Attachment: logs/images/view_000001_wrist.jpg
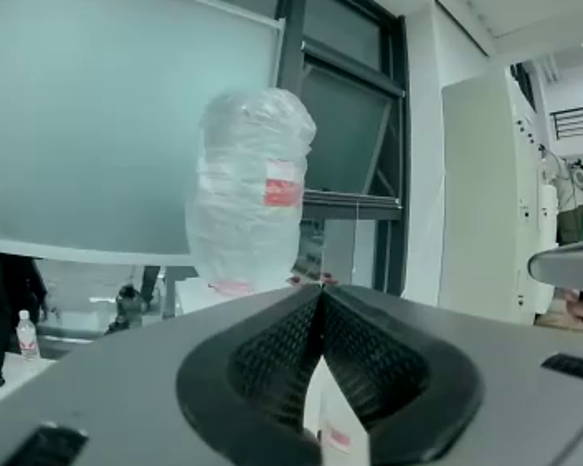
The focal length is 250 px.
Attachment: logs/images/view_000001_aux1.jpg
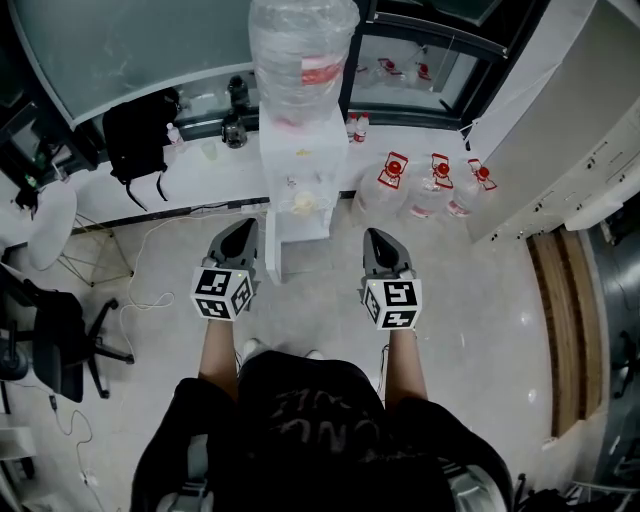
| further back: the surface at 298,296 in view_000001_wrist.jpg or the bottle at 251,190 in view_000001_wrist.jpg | The bottle at 251,190 in view_000001_wrist.jpg |
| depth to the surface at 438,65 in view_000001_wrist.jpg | 1.194 metres |
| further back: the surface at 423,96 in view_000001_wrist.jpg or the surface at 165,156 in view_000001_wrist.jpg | The surface at 423,96 in view_000001_wrist.jpg |
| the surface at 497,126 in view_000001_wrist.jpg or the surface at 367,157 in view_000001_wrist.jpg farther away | The surface at 367,157 in view_000001_wrist.jpg |
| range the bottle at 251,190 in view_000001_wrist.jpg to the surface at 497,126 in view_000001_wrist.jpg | 1.309 metres |
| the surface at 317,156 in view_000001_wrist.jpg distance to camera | 1.291 metres |
